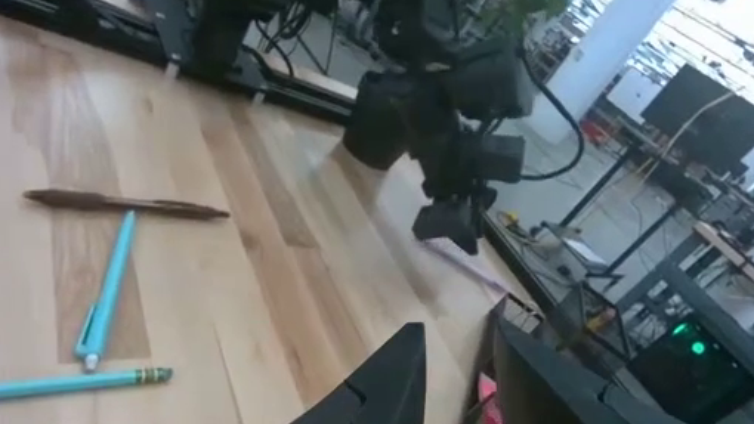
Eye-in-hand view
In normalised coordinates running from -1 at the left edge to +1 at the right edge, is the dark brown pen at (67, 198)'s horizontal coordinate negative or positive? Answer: negative
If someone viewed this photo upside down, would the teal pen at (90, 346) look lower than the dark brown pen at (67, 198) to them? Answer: no
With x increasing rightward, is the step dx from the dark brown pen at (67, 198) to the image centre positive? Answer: yes
